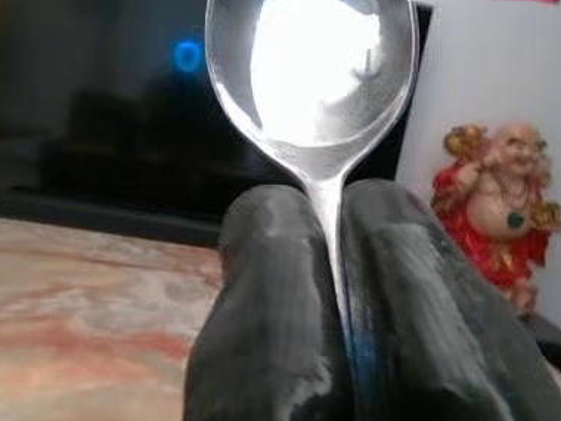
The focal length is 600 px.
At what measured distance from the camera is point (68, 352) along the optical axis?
46.3 cm

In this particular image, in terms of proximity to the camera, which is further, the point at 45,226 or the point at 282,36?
the point at 45,226

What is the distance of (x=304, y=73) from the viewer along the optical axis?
0.112m

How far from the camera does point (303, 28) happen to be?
0.112 meters

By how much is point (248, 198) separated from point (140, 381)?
0.378 m

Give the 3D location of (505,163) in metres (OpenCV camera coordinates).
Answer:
(0.509, -0.107, 1.370)

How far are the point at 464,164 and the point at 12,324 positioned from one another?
3.668 feet

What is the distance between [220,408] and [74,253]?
2.314 feet

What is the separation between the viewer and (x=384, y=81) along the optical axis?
0.114 m

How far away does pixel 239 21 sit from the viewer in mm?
113

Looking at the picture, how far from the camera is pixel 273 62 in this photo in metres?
0.113

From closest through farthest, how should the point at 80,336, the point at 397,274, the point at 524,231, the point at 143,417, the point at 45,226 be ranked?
the point at 397,274
the point at 143,417
the point at 80,336
the point at 45,226
the point at 524,231

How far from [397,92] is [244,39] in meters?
0.031

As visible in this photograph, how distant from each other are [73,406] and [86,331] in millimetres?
126

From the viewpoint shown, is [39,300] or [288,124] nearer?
[288,124]

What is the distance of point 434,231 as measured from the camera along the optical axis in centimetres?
7.7

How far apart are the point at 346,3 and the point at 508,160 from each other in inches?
53.34

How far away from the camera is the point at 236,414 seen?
0.227ft

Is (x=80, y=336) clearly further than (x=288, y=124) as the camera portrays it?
Yes

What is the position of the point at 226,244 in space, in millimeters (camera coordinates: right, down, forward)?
(-8, 5, 88)

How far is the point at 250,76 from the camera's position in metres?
0.114

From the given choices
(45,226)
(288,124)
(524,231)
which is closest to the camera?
(288,124)

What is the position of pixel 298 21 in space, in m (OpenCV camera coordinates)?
(0.003, -0.035, 0.112)
